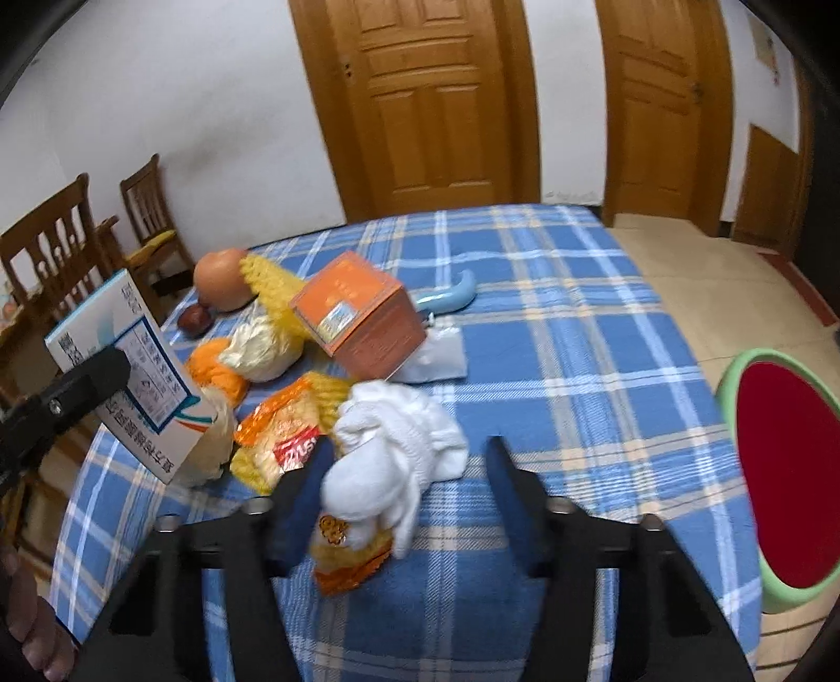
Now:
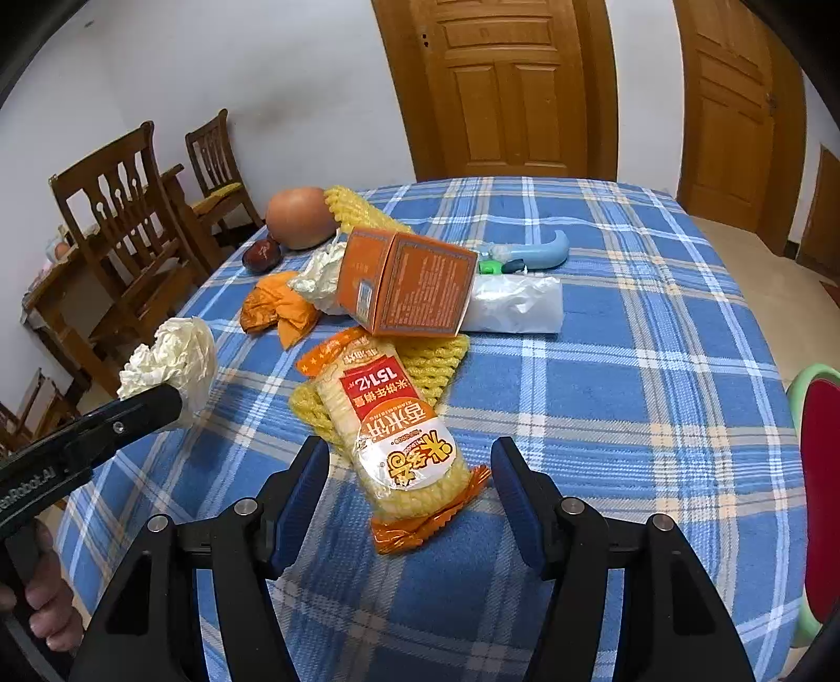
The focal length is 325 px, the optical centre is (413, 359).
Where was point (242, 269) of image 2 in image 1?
[178, 333]
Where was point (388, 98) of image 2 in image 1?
[313, 133]
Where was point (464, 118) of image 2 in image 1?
[387, 146]
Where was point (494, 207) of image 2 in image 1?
[406, 250]
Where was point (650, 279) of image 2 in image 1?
[559, 305]
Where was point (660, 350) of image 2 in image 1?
[569, 376]
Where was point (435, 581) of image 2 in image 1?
[377, 611]
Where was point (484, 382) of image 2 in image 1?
hidden
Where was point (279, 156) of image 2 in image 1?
[210, 200]
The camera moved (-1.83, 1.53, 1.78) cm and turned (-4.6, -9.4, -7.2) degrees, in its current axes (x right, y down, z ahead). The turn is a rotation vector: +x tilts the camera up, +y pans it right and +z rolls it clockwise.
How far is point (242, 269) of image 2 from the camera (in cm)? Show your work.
Match in image 1: (178, 333)
Lens distortion: too large to triangulate
Estimated depth ≈ 31.9 cm
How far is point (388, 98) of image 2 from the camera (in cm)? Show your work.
Match in image 1: (313, 133)
Lens distortion: too large to triangulate
Estimated depth ≈ 109.3 cm
